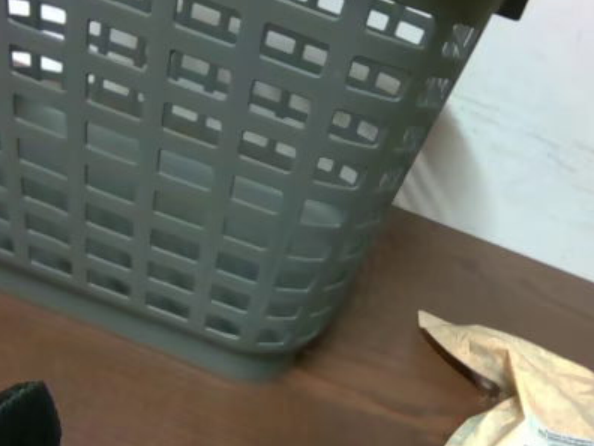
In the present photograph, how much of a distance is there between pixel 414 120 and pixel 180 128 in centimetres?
10.4

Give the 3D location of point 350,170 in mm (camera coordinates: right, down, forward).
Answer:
(25, -24, 226)

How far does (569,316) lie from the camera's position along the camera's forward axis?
492mm

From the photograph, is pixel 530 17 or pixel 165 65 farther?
pixel 530 17

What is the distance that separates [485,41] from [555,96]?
0.099m

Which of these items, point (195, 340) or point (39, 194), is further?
point (195, 340)

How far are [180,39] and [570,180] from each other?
502 mm

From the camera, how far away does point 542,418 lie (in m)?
0.276

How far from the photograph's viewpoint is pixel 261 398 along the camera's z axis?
1.011 feet

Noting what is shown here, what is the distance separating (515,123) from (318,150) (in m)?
0.414

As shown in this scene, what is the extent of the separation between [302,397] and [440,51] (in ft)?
0.751

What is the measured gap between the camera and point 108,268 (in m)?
0.278

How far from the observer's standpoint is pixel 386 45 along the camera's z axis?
18.2 centimetres

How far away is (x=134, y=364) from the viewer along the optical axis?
1.013ft

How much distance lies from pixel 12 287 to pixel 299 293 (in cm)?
19.1

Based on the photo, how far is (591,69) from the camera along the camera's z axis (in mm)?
490

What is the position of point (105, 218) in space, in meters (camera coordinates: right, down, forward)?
(-0.098, -0.002, 0.263)

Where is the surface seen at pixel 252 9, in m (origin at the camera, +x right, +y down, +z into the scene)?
(-0.016, -0.079, 0.185)

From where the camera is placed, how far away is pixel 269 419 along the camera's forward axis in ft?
0.971

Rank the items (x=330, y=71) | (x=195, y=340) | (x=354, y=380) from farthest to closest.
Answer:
(x=354, y=380) → (x=195, y=340) → (x=330, y=71)

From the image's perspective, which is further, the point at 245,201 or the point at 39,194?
the point at 39,194

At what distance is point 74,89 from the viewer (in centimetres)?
22.4

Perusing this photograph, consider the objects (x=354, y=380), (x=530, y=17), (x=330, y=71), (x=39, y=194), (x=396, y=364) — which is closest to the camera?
(x=330, y=71)
